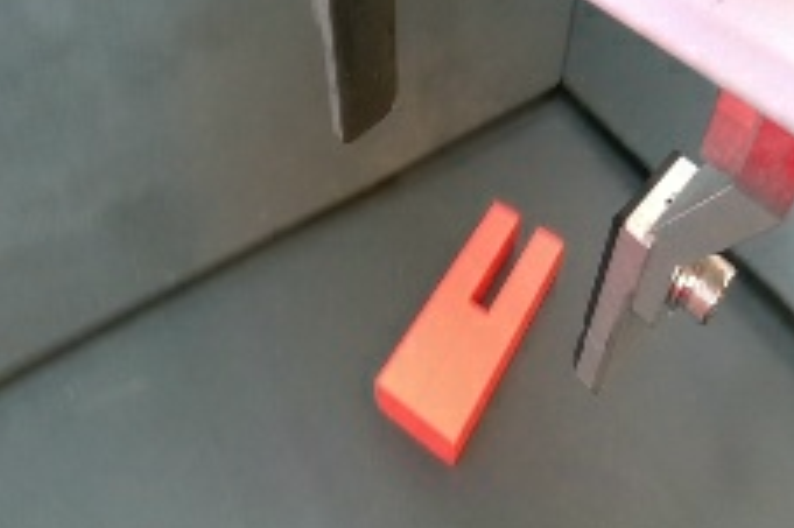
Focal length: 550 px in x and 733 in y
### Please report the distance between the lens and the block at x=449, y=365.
23 centimetres

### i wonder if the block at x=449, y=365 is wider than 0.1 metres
No

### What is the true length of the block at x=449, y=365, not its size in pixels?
10 centimetres

